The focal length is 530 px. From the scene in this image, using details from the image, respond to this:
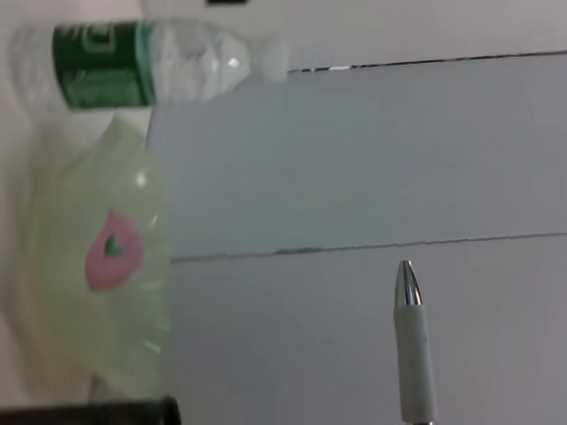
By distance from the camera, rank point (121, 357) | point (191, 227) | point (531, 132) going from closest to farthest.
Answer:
point (121, 357), point (191, 227), point (531, 132)

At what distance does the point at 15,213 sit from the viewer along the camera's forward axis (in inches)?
13.14

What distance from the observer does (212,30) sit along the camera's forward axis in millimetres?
356

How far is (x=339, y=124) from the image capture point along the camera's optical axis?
0.731 meters

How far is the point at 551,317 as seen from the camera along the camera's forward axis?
0.491 meters

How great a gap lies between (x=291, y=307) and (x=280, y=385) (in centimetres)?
8.0

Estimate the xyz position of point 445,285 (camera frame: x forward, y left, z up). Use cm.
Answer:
(52.1, -15.0, -6.9)

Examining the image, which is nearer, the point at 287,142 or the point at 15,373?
the point at 15,373

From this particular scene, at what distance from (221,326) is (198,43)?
0.257 m

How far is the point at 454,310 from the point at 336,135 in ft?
0.986

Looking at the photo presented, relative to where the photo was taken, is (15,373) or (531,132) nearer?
(15,373)

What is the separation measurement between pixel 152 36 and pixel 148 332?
0.251m

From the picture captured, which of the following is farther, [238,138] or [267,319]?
[238,138]

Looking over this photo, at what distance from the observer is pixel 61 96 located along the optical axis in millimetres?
349

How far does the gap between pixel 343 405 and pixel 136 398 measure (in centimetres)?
16.1

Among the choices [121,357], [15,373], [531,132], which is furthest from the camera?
[531,132]

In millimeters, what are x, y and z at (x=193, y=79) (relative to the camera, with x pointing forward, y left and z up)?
(352, 63, 88)

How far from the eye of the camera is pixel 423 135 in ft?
2.309

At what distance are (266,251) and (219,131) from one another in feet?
0.780

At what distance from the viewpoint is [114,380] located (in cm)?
35.9

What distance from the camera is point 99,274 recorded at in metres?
0.386

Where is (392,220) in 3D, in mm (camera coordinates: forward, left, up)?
(588, -112, -8)

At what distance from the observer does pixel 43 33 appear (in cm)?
34.8
